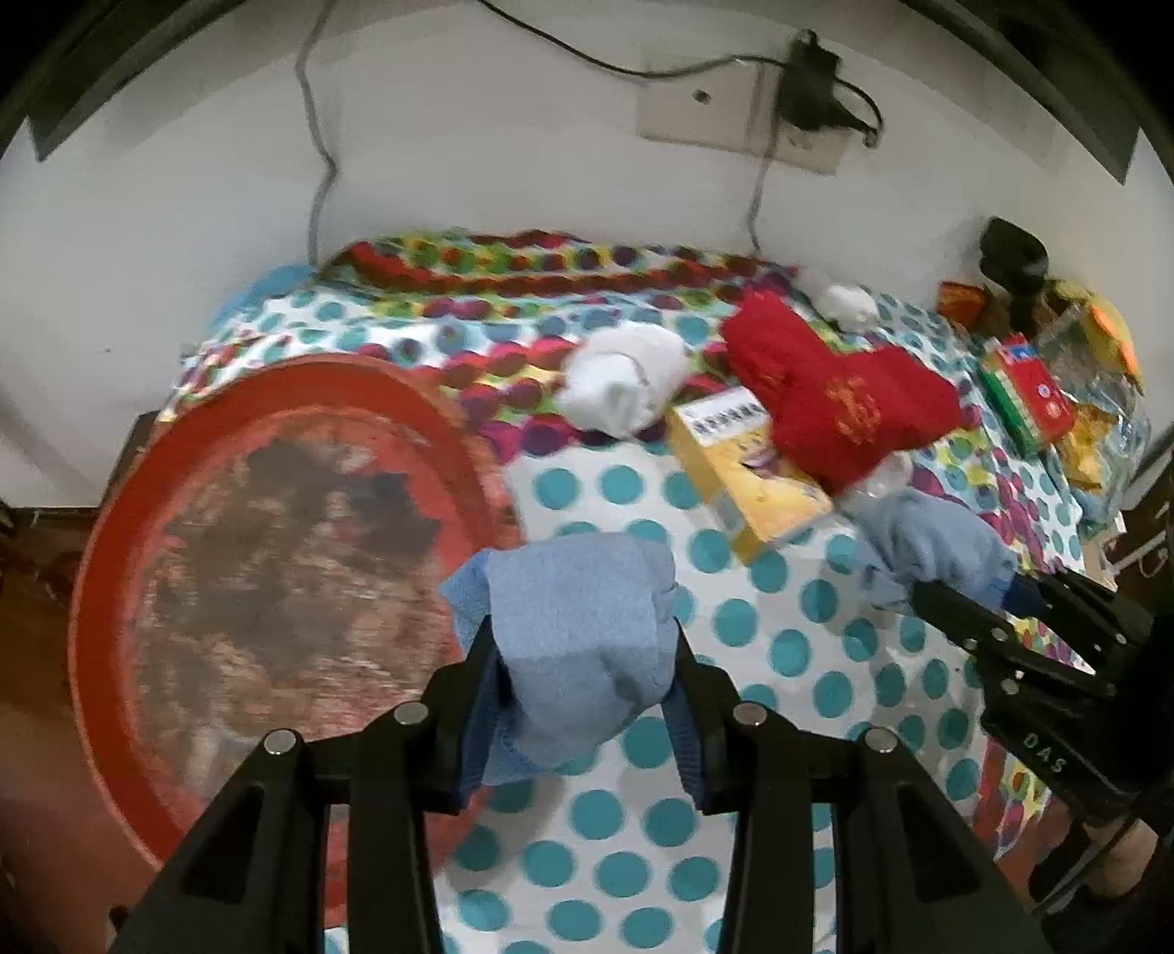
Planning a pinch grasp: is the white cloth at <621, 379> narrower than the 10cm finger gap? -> yes
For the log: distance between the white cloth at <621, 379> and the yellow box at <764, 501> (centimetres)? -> 9cm
